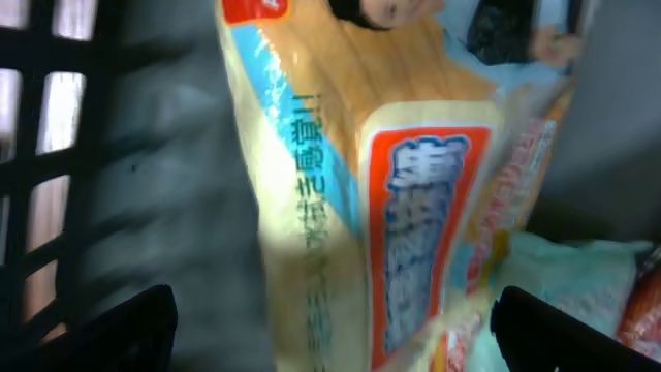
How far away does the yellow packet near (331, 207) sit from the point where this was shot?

90 millimetres

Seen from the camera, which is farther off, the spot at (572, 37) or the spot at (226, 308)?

the spot at (226, 308)

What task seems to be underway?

The gripper seems to be reaching into a dark bin to pick up a packet.

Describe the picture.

A blurry close-up shows a crumpled yellow-orange packet with East Asian writing and a red-and-blue label, beside a pale green item in a dark slatted container, with black gripper tips at the bottom corners.

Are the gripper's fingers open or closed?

Open

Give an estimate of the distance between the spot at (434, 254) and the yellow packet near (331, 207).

53 millimetres

